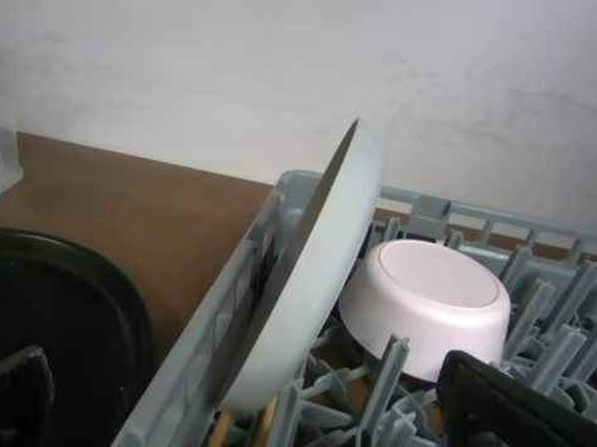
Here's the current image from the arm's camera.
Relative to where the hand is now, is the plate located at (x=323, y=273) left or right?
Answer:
Right!
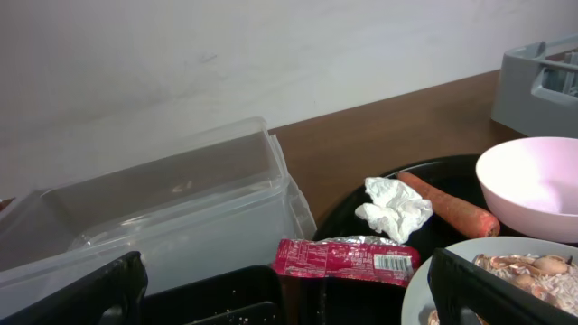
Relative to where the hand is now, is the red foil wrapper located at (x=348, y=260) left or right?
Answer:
Right!
